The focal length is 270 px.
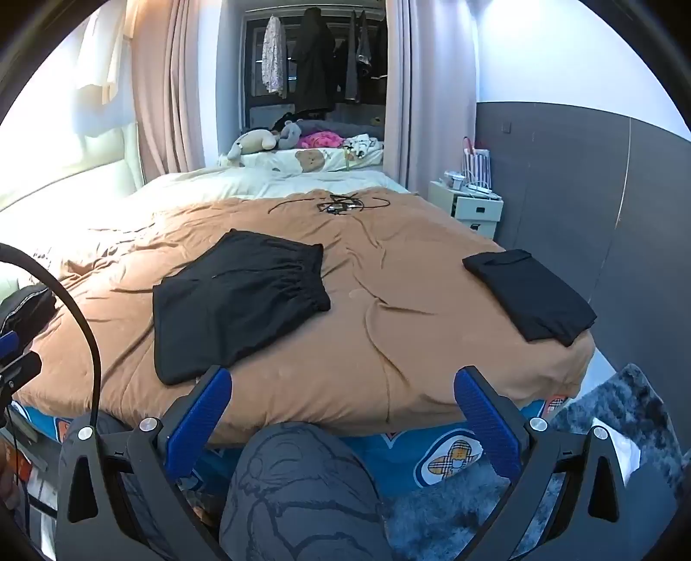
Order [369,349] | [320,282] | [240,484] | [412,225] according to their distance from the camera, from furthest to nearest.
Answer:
[412,225] > [320,282] > [369,349] > [240,484]

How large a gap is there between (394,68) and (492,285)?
165.4 centimetres

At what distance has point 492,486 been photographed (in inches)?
19.08

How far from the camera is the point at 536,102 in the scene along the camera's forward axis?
954mm

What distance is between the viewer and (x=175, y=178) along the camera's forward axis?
4.248 feet

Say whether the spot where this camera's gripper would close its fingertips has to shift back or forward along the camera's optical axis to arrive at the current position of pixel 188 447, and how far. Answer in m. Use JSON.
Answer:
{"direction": "back", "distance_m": 0.061}

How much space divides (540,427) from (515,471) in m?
0.016

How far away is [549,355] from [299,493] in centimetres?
42.0

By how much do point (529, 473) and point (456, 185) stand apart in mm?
1733

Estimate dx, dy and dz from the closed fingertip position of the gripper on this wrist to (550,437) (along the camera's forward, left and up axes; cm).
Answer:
(-7.5, -5.9, -0.4)

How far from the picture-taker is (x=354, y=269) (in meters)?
0.586

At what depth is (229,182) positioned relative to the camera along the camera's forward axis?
1.141 m

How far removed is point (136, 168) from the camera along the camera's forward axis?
1343 mm

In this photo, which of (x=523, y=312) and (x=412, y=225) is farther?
(x=412, y=225)

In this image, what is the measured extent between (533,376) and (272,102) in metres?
2.816

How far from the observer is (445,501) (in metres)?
0.478

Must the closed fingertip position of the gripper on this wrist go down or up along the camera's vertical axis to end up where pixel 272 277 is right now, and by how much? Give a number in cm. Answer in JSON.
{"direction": "up", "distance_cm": 7.4}

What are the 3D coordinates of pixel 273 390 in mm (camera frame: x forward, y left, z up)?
(315, 87, -113)

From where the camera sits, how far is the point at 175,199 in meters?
1.071

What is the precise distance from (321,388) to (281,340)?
4.10 inches

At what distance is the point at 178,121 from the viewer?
127.2cm

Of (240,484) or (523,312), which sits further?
(523,312)

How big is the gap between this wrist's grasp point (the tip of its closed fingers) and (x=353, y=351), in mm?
253

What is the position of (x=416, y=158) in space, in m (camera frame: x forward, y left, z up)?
(1.614, -0.488, 0.938)

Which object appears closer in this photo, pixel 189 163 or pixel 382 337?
pixel 382 337

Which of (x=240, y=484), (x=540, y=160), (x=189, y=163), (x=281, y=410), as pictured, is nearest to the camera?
(x=240, y=484)

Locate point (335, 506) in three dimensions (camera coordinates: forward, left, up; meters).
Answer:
(0.186, 0.007, -0.180)
